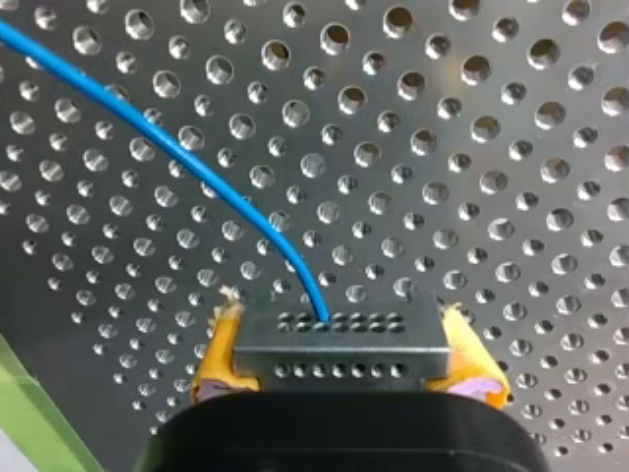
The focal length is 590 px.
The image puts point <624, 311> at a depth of 22.7 centimetres.
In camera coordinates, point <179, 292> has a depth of 25.7 centimetres.
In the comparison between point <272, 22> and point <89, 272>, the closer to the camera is point <272, 22>.
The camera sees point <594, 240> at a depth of 21.4 centimetres.
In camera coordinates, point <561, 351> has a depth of 24.3 centimetres.
